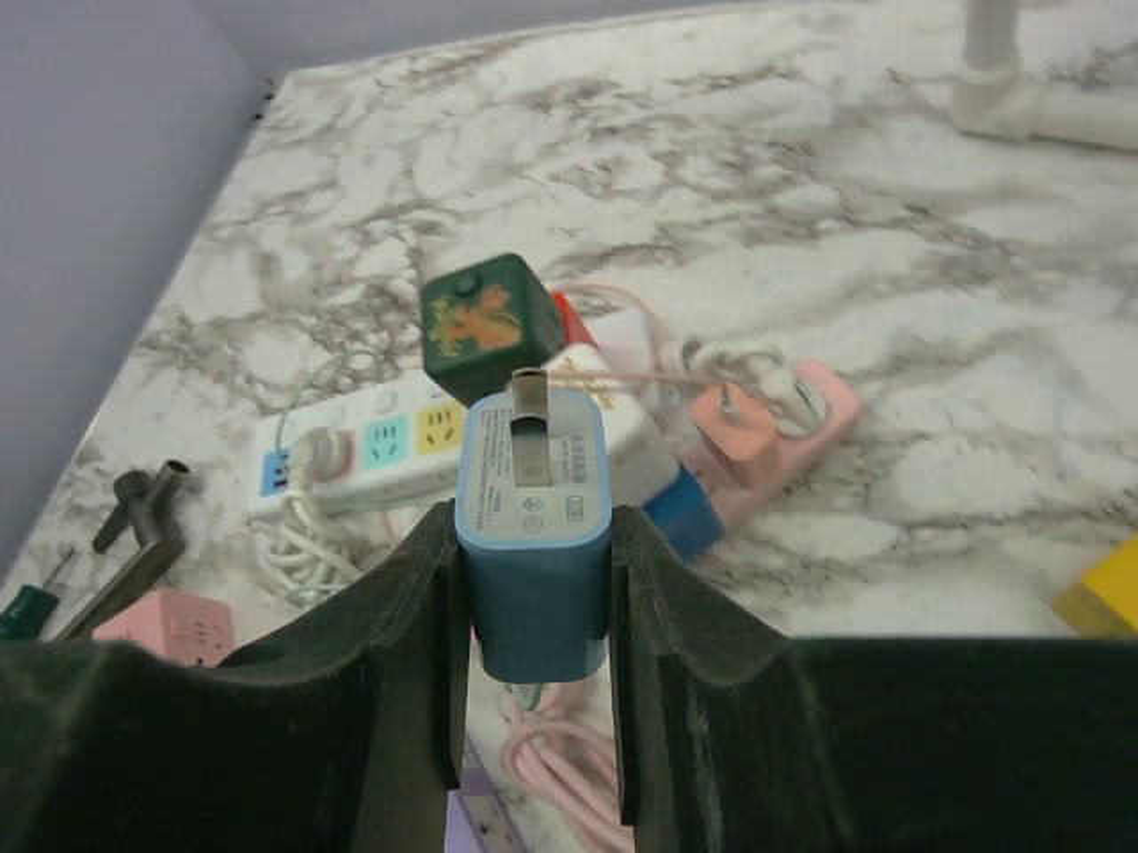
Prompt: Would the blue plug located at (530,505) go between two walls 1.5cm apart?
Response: No.

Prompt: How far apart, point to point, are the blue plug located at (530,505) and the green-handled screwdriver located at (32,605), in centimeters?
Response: 62.4cm.

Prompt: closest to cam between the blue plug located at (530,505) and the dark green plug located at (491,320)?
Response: The blue plug.

